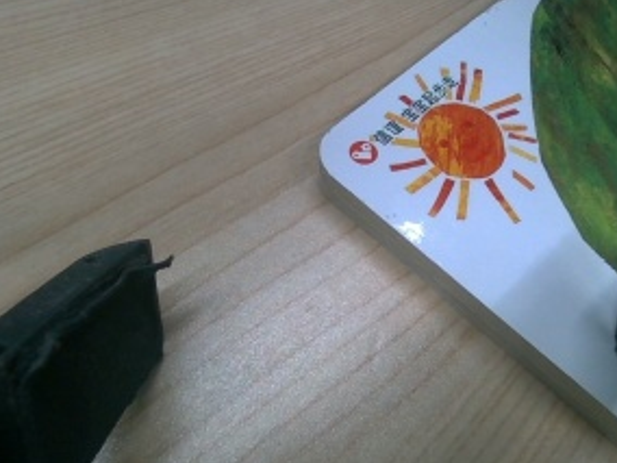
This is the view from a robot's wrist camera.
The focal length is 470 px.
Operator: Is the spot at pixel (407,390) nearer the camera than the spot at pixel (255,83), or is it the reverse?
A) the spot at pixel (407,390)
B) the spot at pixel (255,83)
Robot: A
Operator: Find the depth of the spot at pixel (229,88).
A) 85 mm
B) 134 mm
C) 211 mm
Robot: B
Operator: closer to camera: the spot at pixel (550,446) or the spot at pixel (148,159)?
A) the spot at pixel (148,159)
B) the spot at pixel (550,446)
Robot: B
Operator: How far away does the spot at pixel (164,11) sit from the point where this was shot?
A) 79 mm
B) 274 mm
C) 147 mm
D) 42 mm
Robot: C
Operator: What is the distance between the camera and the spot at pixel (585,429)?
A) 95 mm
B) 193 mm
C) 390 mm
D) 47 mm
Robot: A
